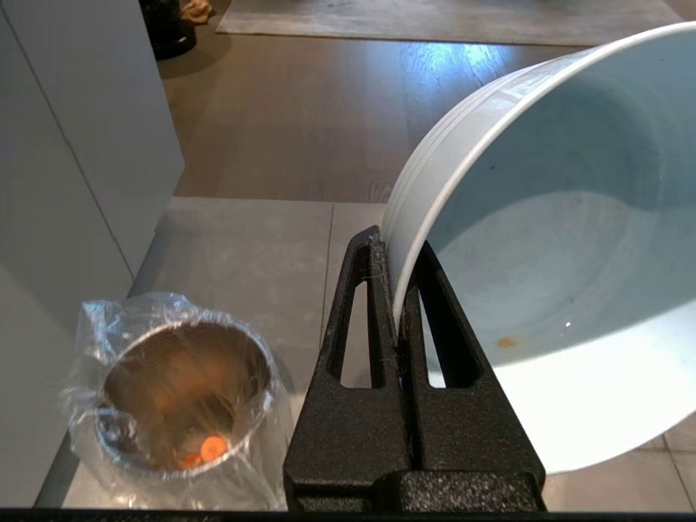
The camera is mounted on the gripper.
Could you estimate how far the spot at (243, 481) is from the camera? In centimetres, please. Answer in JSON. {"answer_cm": 47.1}
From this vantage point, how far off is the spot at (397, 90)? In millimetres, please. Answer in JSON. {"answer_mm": 1506}
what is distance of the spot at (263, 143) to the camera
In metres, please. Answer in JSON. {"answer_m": 1.285}
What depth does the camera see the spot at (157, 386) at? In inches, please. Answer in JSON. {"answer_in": 22.7}
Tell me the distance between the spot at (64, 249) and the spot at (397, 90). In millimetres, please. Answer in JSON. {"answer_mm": 1159}
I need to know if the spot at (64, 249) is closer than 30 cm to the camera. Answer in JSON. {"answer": false}
